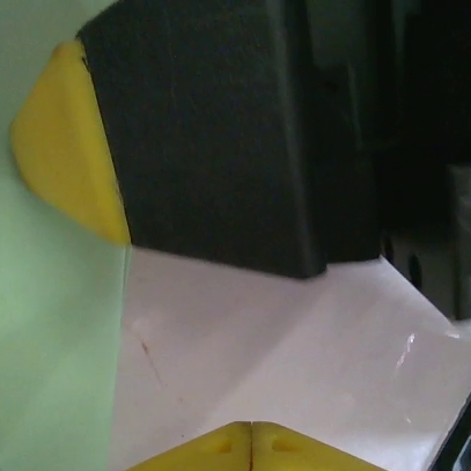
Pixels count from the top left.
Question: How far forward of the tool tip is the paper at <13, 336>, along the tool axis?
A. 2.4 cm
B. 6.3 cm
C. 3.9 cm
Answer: A. 2.4 cm

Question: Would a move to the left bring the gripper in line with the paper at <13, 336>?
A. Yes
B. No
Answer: A. Yes

